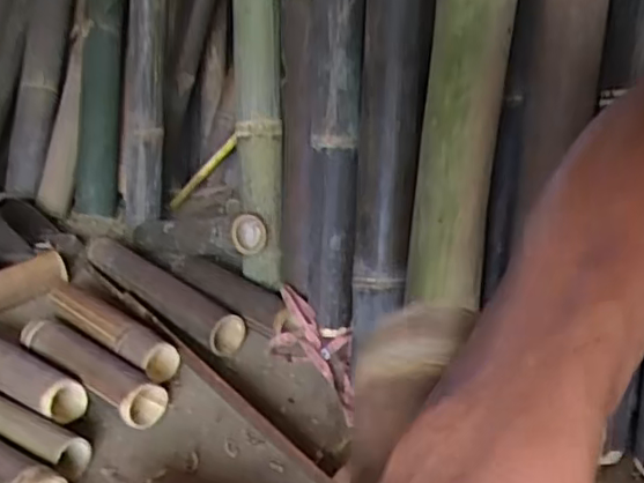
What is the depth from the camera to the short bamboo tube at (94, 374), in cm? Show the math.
Edge pixels: (27, 324), (161, 418)
True size across the line of sight ≈ 20.9 cm
Apparent size = √((161 − 27)² + (418 − 324)²) = 164 px
Focal length ≈ 710 px
Distance = focal length × true size / apparent size = 710 × 20.9 / 164 = 90.5 cm
